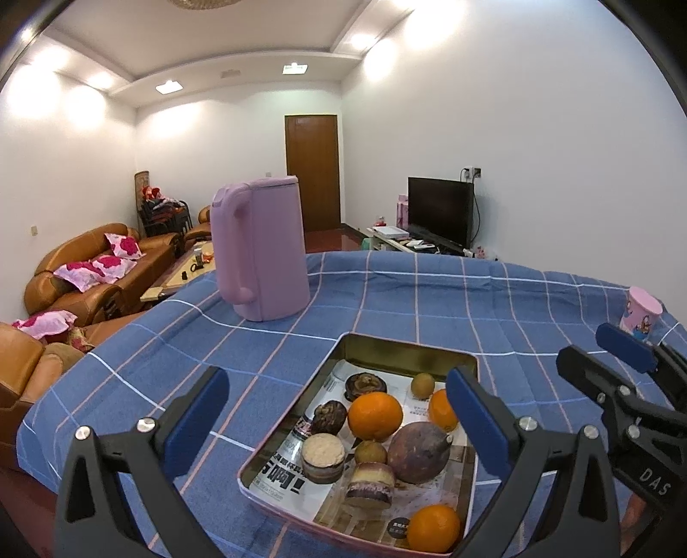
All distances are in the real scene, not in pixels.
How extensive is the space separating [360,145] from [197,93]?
2906 millimetres

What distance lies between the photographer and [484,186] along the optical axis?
1434 millimetres

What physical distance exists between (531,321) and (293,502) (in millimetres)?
436

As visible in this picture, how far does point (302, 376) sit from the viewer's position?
0.933 feet

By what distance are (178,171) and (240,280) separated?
4295 millimetres

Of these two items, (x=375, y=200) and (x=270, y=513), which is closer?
(x=270, y=513)

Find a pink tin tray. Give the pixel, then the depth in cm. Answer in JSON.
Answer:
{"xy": [404, 349], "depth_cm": 26.9}

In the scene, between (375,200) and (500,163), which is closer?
(500,163)

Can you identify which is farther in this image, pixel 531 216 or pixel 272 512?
pixel 531 216

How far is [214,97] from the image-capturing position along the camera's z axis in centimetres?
304.0

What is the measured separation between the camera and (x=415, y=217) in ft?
6.823

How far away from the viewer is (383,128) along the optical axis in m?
2.562

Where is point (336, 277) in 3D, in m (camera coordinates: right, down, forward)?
(0.001, -0.030, 0.494)

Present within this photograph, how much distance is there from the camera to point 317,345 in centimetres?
33.8

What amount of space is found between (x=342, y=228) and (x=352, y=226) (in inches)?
17.39

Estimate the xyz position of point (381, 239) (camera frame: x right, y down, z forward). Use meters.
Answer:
(0.409, -0.487, 2.315)

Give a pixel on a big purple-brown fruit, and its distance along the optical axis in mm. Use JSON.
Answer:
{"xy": [419, 447], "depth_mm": 154}

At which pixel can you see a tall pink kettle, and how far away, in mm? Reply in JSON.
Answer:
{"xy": [262, 253], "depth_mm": 367}

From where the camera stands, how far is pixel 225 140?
11.154 ft

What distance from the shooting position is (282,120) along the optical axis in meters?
3.549
